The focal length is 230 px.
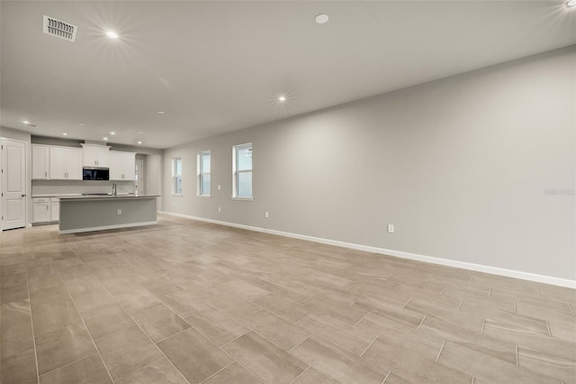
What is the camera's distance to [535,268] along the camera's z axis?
2.75 meters

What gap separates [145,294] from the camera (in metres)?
2.39

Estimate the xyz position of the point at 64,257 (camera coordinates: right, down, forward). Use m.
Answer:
(-3.47, 1.01, 3.63)

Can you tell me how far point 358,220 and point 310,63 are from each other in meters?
2.64

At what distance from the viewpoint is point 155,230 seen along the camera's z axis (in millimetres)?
5973

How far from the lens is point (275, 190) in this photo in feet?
18.3

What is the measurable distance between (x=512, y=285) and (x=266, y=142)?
4919mm

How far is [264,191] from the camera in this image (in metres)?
5.83

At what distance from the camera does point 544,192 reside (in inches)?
107

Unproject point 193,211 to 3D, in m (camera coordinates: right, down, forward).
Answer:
(-3.28, 0.67, 8.16)

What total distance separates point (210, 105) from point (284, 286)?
3.64m

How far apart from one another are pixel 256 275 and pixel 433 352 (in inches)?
75.9

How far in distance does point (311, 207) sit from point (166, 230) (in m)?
3.82

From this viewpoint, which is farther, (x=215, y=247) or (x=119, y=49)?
(x=215, y=247)

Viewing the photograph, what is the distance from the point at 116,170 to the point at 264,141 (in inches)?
232

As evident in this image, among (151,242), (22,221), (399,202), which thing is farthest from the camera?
(22,221)

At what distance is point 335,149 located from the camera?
451cm

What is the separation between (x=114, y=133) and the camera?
6871 mm

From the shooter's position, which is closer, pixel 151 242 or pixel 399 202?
pixel 399 202

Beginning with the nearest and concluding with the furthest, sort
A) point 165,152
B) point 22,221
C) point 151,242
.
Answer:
point 151,242
point 22,221
point 165,152

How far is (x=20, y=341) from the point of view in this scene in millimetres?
1645

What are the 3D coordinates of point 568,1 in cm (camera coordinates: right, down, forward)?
(241, -163, 201)
